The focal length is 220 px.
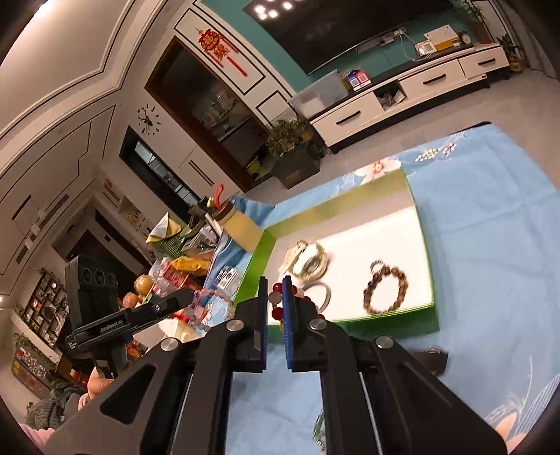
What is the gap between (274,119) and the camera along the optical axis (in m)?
2.002

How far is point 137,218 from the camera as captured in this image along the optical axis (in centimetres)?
363.8

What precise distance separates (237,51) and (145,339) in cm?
227.3

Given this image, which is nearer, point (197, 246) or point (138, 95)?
point (197, 246)

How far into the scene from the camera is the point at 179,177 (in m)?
3.095

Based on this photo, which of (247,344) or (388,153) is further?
(388,153)

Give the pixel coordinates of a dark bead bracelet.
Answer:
(385, 292)

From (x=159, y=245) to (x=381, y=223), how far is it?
2.293 ft

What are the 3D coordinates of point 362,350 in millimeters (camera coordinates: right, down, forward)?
(32, 46, 67)

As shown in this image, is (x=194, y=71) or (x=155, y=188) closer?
(x=194, y=71)

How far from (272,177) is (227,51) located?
1.598 meters

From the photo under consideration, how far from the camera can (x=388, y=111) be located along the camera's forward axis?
134.0 cm

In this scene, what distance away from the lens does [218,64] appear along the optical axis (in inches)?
65.64

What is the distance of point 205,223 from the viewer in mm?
691

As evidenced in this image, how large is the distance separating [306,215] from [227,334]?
30.7 cm

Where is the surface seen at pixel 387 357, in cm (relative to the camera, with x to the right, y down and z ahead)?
(3.8, 4.5, 5.7)

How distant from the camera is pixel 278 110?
6.277 ft

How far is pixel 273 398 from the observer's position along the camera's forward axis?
22.0cm
